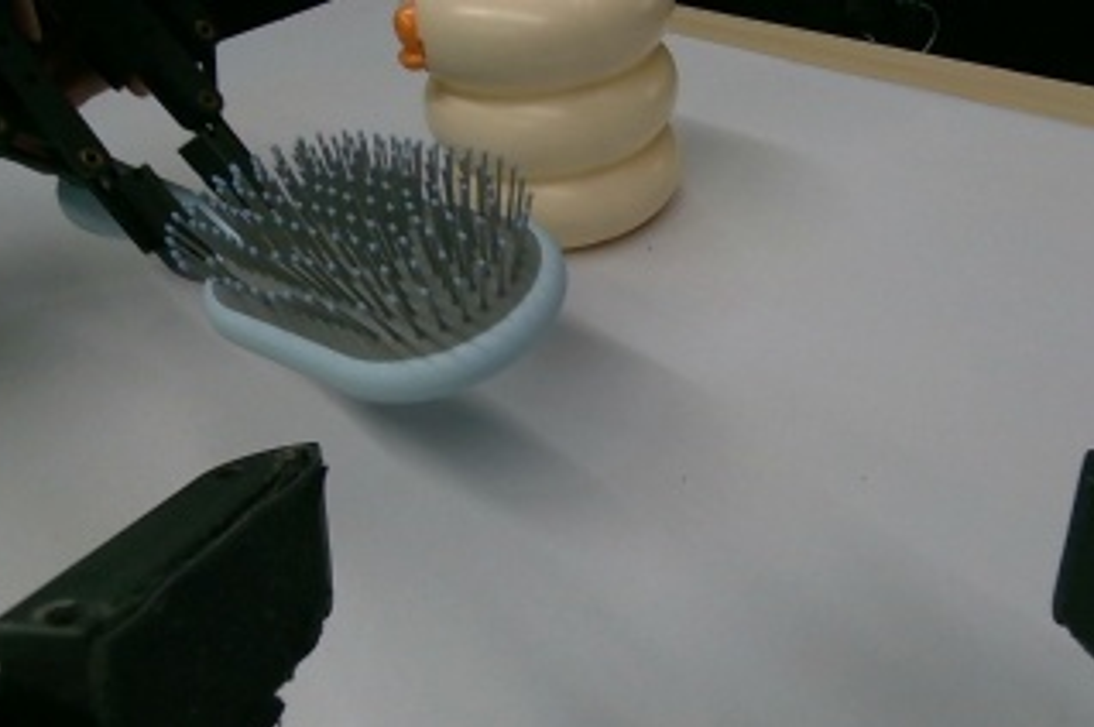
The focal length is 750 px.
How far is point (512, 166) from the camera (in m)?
0.273
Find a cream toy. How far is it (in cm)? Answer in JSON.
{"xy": [553, 73], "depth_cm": 25.4}
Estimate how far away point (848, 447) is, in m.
0.223
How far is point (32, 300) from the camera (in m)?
0.331
